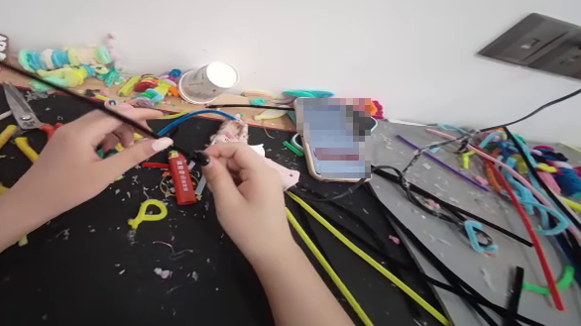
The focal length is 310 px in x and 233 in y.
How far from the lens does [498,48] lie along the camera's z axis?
476mm

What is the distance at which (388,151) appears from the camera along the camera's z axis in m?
0.55

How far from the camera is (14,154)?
10.79 inches

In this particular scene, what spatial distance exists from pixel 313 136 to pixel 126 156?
277 mm

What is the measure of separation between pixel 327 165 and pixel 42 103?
0.37m

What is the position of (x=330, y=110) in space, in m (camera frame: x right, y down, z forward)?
(0.061, -0.105, 0.487)

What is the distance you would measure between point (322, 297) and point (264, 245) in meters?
0.06

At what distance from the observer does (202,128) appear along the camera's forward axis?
1.344 ft

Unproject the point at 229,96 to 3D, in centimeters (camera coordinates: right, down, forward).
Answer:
(-9.7, -13.9, 49.1)

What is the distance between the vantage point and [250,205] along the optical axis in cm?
26.6

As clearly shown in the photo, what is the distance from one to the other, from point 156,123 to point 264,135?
151 millimetres

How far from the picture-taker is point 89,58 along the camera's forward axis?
1.116 ft

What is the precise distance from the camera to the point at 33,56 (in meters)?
0.31

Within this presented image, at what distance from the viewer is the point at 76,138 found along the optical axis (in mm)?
206

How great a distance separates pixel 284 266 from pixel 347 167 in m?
0.20

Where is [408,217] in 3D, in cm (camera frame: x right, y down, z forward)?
(13.4, 7.7, 46.2)

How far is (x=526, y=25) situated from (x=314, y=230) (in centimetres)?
44.0

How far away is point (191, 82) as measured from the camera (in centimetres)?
38.7
